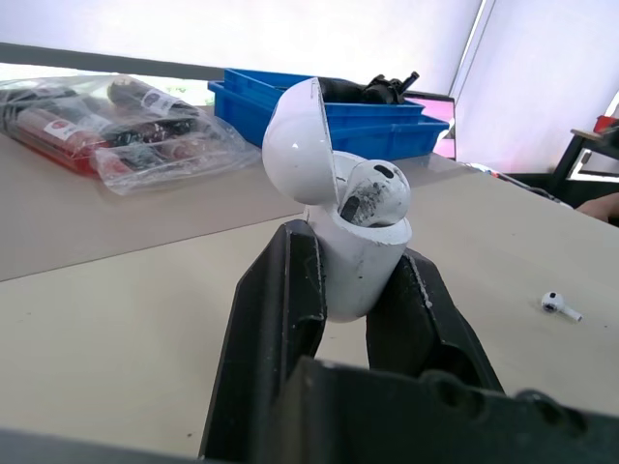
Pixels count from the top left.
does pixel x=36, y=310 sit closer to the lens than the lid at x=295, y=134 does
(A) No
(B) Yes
(A) No
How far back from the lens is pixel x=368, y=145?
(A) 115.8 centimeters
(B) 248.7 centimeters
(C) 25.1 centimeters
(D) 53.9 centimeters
(D) 53.9 centimeters
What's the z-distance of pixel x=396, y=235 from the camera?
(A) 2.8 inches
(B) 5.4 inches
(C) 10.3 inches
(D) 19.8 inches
(A) 2.8 inches
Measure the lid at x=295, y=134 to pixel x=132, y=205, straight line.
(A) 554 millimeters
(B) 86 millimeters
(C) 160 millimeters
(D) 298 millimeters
(D) 298 millimeters
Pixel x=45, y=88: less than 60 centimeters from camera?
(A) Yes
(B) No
(A) Yes
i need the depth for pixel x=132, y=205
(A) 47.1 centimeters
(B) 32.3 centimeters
(B) 32.3 centimeters
